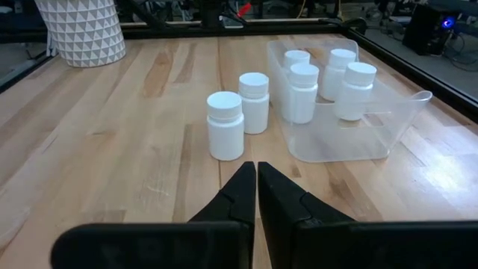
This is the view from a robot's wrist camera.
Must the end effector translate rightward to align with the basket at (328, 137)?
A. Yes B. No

A.

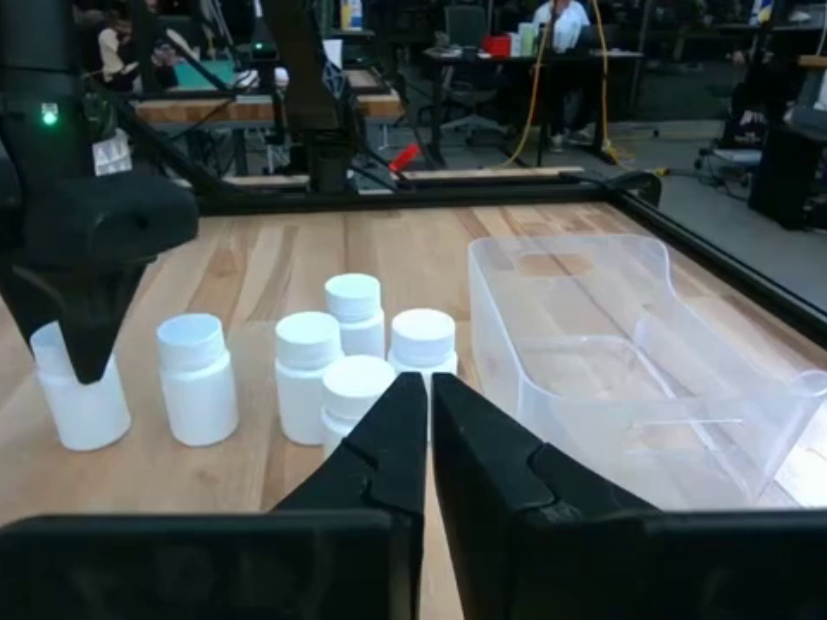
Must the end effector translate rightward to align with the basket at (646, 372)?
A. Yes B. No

A.

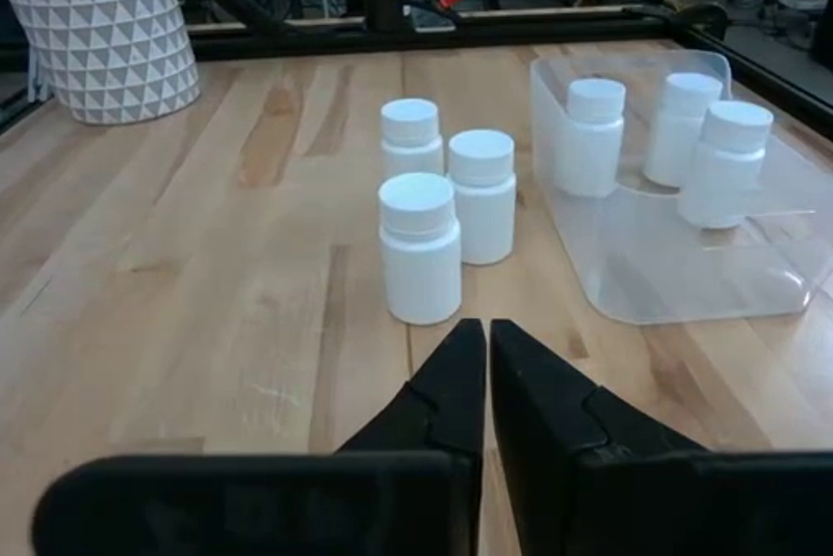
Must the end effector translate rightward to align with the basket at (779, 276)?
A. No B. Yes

B.

